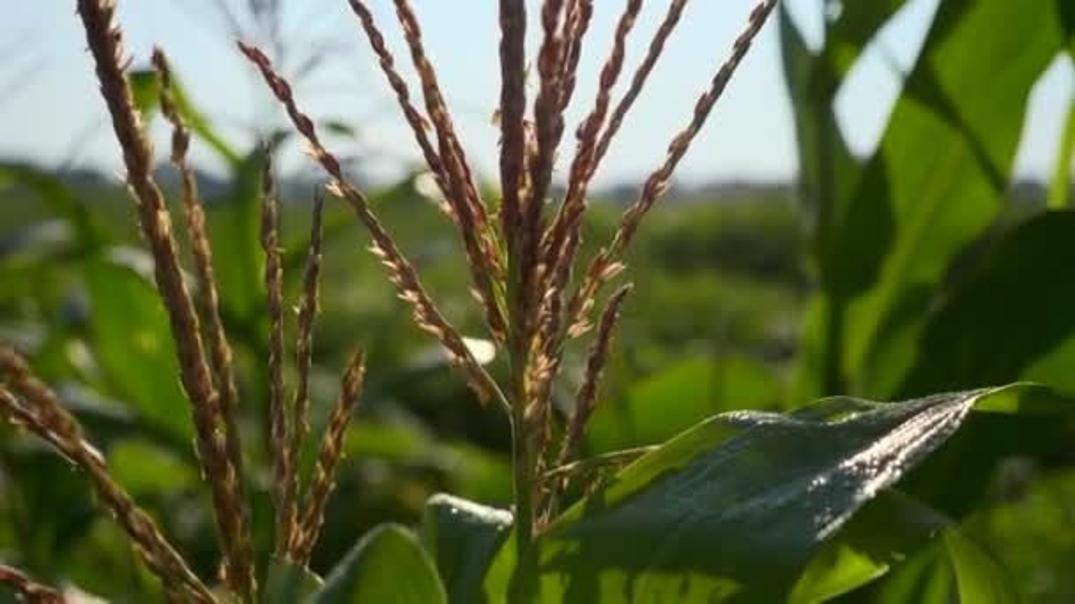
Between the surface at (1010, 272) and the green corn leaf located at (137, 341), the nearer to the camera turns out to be the surface at (1010, 272).
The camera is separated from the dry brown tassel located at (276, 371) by 1.0 meters.
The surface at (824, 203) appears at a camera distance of 1.6 meters.
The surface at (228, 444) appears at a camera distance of 1.0 meters.
